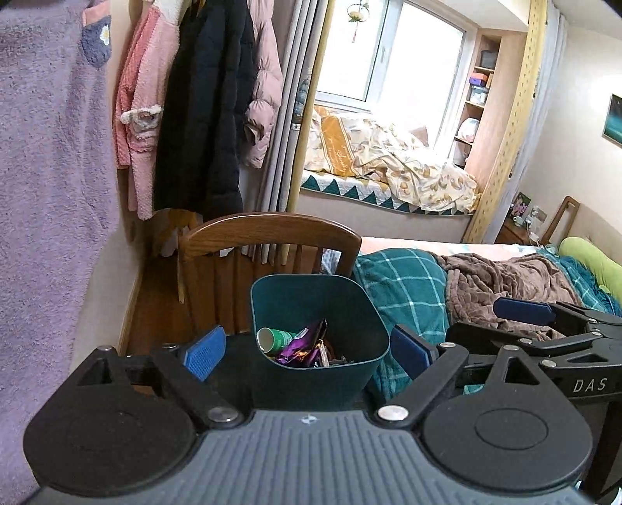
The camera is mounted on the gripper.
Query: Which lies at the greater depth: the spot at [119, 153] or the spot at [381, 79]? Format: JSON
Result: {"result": "spot at [381, 79]"}
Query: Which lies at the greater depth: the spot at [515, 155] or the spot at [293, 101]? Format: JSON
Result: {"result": "spot at [515, 155]"}
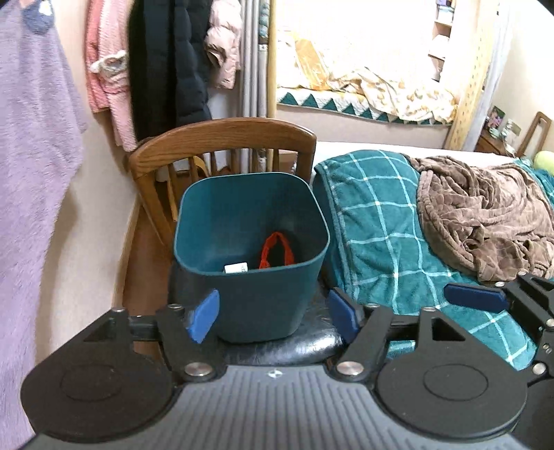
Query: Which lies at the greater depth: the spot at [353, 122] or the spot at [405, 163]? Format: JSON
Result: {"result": "spot at [353, 122]"}
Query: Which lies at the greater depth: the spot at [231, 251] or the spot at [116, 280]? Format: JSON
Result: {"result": "spot at [116, 280]"}
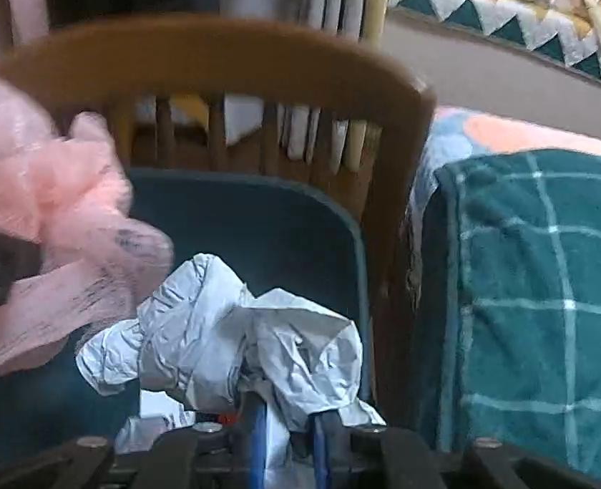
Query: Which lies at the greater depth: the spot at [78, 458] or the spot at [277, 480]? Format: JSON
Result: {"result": "spot at [277, 480]"}
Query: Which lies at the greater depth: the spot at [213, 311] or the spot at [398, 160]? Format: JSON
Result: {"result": "spot at [398, 160]"}
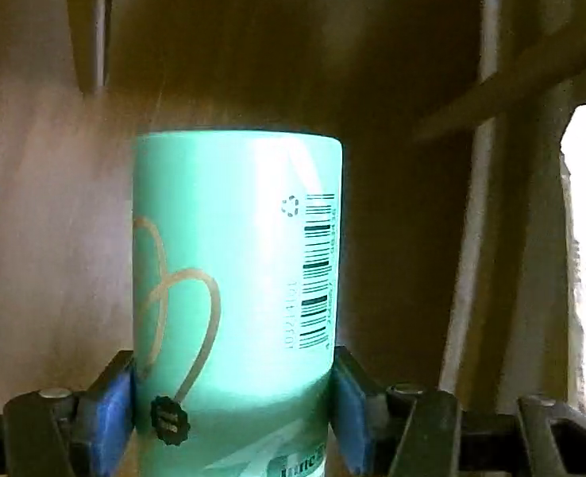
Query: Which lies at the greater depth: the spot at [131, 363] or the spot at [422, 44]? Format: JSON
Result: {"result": "spot at [422, 44]"}
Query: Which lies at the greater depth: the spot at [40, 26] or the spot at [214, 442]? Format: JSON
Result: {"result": "spot at [40, 26]"}
